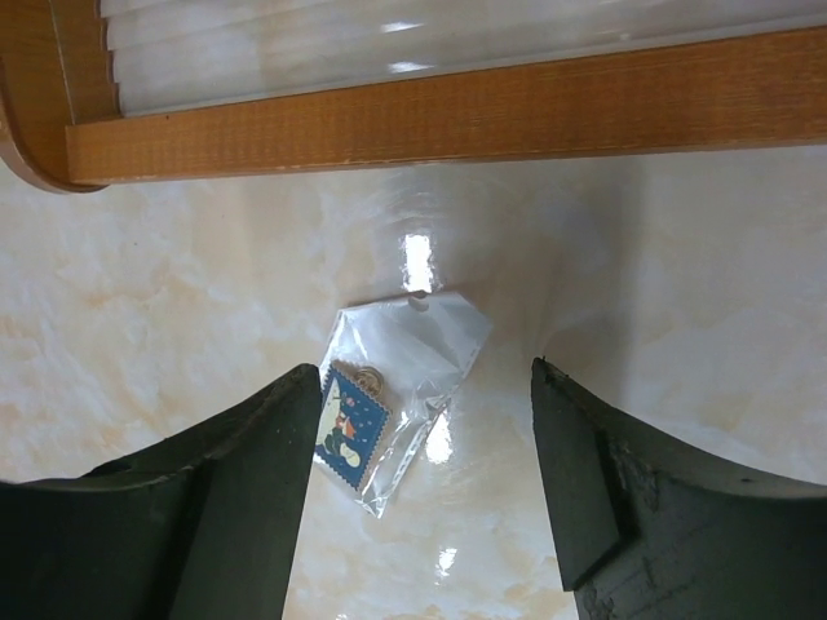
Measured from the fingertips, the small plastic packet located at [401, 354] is 2 centimeters away.
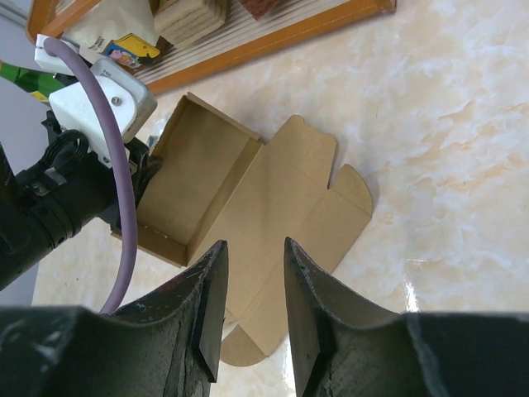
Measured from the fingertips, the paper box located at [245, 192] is 24 centimeters away.
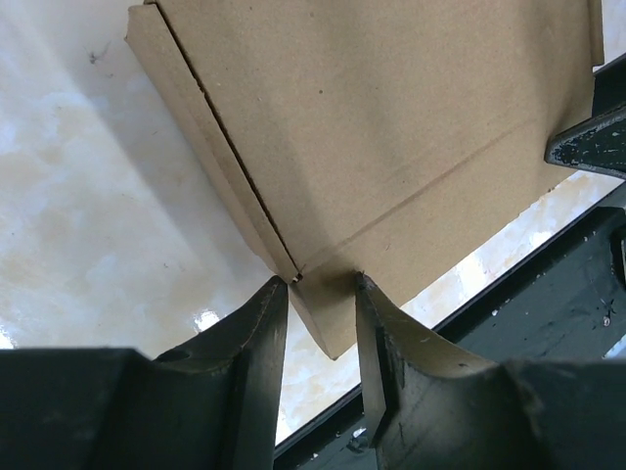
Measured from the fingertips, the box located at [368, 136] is 6 centimeters away.
